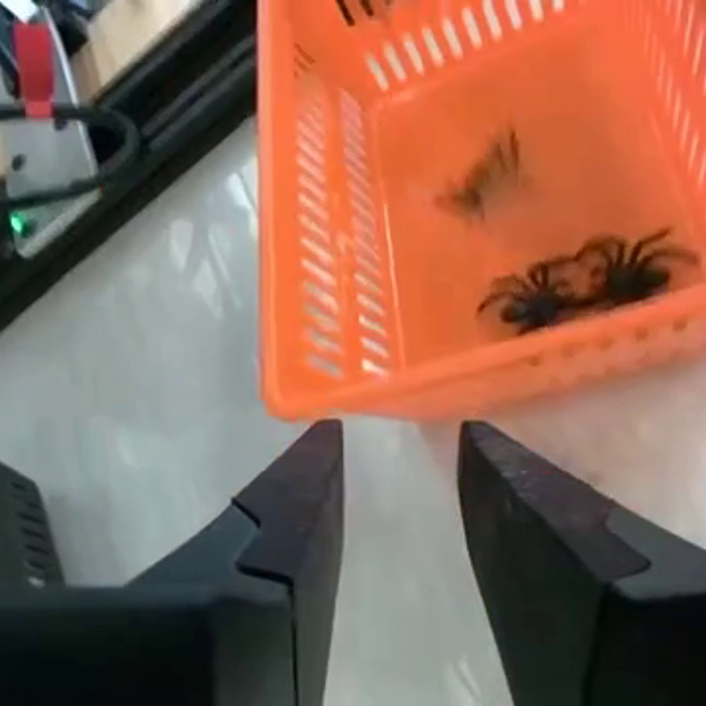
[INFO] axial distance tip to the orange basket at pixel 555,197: 9.4cm
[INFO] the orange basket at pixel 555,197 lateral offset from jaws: Right 4.8cm
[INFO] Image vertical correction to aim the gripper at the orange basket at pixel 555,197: Up
